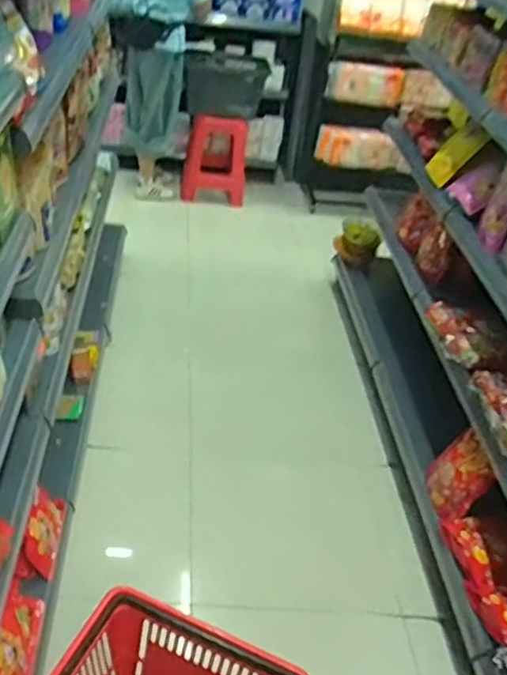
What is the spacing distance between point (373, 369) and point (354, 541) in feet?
1.866

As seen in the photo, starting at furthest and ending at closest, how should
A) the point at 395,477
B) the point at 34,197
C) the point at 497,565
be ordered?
1. the point at 395,477
2. the point at 497,565
3. the point at 34,197

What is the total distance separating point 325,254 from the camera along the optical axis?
9.074 ft

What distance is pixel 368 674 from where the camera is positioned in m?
1.479

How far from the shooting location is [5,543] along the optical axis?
1123 mm

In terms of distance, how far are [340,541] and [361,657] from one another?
53.4 centimetres

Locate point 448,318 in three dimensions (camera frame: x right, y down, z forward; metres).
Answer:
(0.539, -0.034, 1.895)

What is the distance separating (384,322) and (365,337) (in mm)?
81

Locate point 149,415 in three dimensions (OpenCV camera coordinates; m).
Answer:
(-0.433, 0.330, 2.571)

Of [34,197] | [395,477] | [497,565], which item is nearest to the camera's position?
[34,197]

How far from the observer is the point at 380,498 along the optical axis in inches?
76.69

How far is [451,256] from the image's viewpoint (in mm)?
2021

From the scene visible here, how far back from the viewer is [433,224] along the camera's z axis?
212.0cm

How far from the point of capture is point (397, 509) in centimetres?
184.7

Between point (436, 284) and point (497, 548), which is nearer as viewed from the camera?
point (497, 548)

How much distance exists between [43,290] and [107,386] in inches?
47.33

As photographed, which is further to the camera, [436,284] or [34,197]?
[436,284]

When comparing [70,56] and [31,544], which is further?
[70,56]

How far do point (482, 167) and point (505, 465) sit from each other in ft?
3.311

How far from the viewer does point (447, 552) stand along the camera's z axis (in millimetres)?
1610

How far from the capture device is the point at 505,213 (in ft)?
5.569

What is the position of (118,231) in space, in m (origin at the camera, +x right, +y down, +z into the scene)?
(-0.547, -0.401, 2.585)

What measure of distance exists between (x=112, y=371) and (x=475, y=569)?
1.538m
